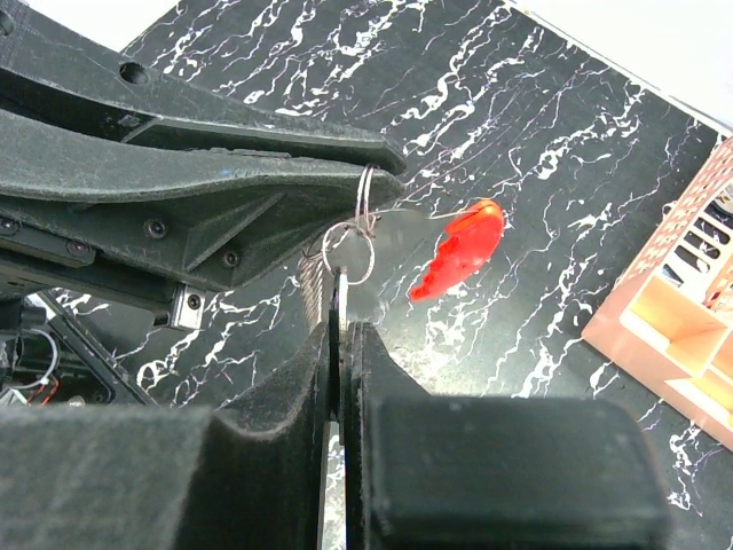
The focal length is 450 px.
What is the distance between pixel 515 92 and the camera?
595mm

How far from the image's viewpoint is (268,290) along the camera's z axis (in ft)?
1.73

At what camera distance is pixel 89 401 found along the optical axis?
1.617 feet

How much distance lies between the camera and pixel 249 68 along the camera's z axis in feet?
2.03

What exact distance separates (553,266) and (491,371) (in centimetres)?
14.6

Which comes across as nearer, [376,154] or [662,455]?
[662,455]

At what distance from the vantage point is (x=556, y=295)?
517 millimetres

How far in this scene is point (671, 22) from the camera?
54.3 centimetres

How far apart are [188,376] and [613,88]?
0.65 meters

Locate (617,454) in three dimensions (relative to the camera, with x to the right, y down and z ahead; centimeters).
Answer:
(1.8, 1.3, 3.2)

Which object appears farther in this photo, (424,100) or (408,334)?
(424,100)

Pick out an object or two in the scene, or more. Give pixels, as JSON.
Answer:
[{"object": "keyring", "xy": [370, 222]}]

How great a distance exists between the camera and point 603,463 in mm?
32

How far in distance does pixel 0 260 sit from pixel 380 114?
521mm

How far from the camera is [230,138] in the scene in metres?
0.13

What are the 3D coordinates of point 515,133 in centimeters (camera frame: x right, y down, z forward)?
(19.1, -18.8, 57.7)

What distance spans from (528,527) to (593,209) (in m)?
0.59

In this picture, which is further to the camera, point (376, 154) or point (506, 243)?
point (506, 243)
